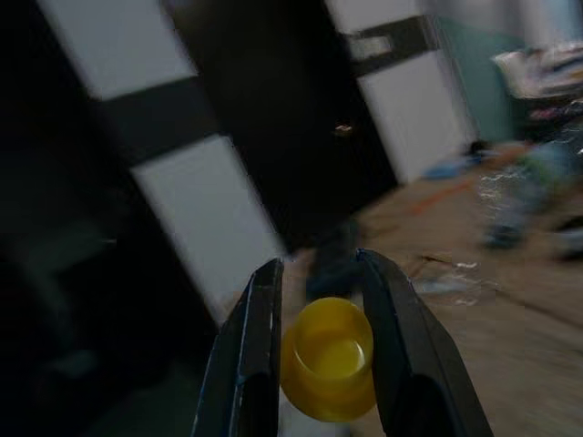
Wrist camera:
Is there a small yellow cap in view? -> yes
